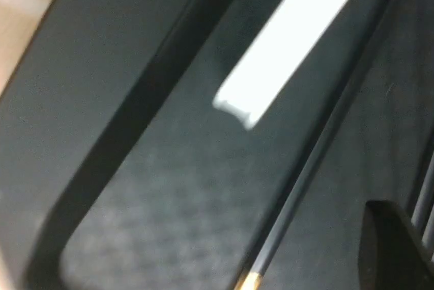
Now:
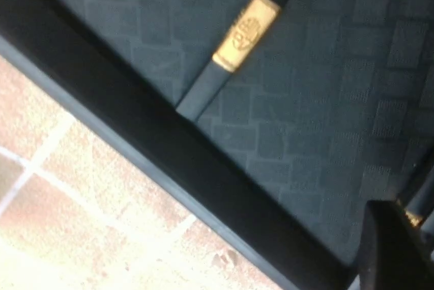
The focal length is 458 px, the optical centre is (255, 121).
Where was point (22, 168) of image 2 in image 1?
out of view
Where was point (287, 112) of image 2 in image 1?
out of view
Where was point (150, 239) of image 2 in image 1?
out of view
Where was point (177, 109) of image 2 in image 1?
out of view
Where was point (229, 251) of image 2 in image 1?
out of view
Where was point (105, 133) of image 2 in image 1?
out of view
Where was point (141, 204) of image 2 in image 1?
out of view
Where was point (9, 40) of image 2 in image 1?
out of view
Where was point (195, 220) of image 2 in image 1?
out of view
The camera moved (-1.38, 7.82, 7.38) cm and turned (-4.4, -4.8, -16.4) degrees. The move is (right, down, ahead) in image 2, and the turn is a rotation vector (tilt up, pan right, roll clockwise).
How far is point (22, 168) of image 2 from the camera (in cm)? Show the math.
In image 1: out of view, so can't triangulate
Estimated depth ~ 14.4 cm
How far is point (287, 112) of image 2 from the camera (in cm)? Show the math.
In image 1: out of view, so can't triangulate
Estimated depth ~ 12.5 cm
